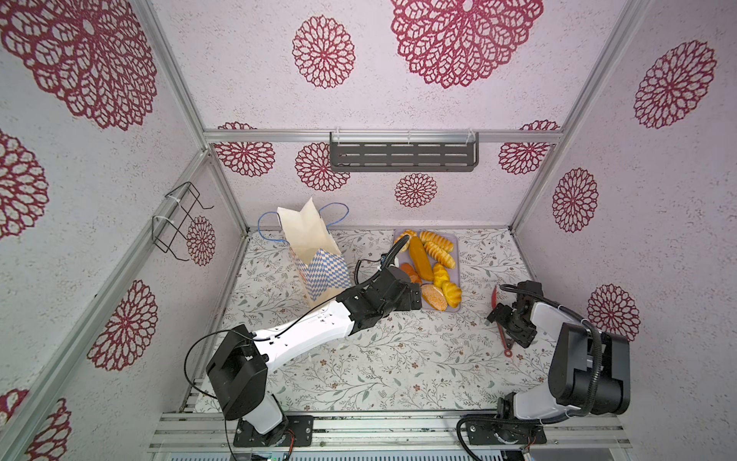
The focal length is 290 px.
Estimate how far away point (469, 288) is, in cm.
104.9
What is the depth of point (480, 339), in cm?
92.3
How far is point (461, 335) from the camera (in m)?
0.934
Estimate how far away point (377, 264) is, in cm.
112.1
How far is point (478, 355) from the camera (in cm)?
89.1
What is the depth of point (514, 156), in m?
1.034
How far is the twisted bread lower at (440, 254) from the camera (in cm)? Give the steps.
Real size ≈ 14.8 cm
Edge pixels: (425, 242), (455, 266)
Size in the image = √((455 − 425)² + (266 − 242)²) = 38 px
Depth = focal length × real size / size in the image = 290 × 14.8 / 38 = 112.9 cm
